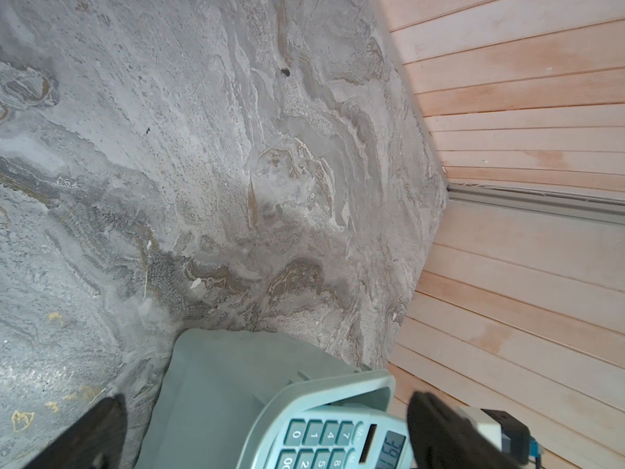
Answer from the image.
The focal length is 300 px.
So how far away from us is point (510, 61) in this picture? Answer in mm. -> 467 millimetres.
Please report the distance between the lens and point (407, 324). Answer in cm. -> 80.7 centimetres.
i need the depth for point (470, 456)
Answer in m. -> 0.076 metres.
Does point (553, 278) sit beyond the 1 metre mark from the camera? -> No.
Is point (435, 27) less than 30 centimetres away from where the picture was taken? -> No.
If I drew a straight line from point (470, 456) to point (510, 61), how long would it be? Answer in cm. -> 53.1 centimetres.
